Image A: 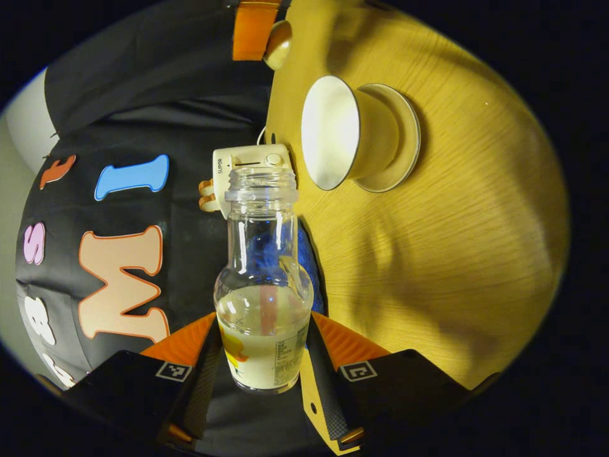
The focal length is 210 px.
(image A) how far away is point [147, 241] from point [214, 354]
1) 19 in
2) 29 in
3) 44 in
1)
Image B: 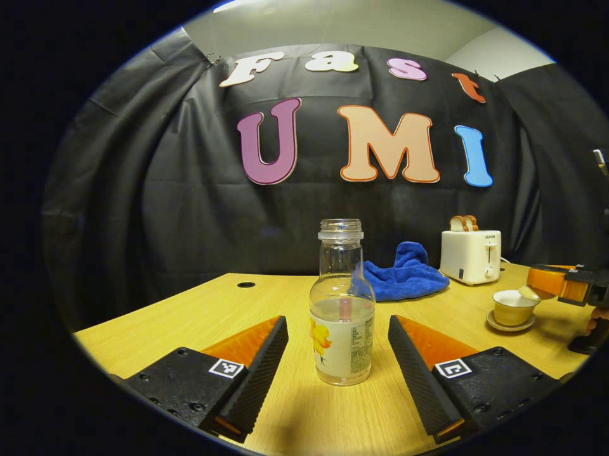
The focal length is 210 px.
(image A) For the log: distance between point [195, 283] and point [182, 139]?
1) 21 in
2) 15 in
1)
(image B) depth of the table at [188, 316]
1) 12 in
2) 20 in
1)
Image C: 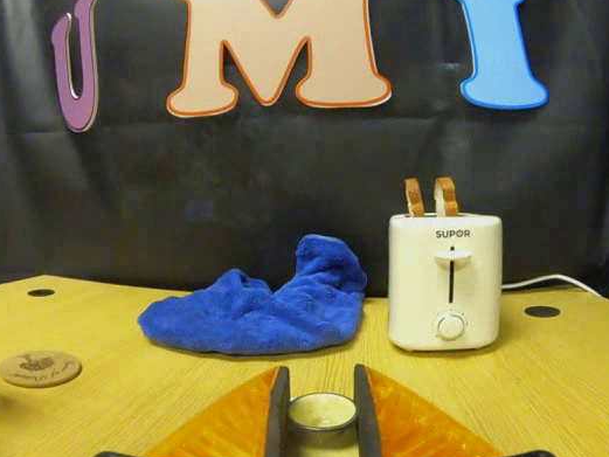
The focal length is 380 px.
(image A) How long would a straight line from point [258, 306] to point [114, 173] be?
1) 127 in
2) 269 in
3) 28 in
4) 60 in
3)
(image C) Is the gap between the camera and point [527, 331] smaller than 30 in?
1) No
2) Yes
2)
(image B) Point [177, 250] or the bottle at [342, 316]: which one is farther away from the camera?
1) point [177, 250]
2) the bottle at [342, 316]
1)
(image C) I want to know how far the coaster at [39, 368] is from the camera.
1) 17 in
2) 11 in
2)
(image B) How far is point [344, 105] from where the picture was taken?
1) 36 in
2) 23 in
2)
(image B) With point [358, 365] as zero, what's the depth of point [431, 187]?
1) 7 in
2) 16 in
2)
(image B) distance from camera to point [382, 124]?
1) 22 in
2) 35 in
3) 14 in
1)
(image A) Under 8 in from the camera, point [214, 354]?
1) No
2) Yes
2)
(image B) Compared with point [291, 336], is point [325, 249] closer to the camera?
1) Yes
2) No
1)
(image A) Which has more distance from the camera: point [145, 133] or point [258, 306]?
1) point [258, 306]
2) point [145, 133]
2)
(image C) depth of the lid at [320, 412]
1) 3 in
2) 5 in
2)
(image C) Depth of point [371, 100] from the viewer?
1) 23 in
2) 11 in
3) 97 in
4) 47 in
1)
